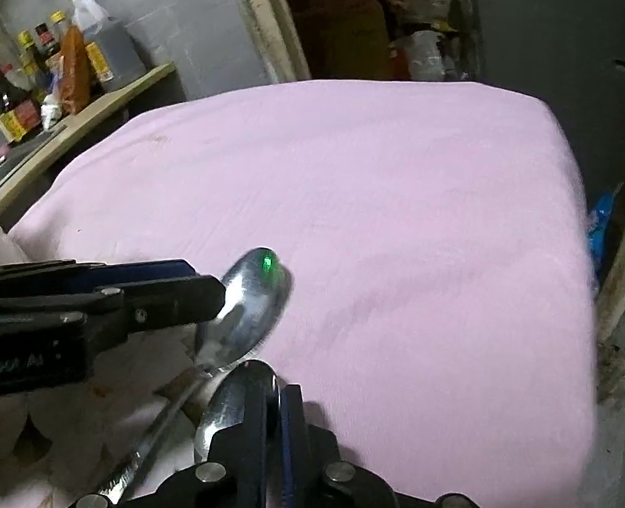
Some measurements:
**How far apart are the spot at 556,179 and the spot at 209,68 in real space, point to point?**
67.9 cm

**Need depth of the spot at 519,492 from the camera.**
8.6 cm

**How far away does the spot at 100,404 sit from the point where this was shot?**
13.8 cm

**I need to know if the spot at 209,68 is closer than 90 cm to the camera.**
Yes

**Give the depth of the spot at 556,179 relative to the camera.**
18.1 cm

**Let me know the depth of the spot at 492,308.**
13.5 cm

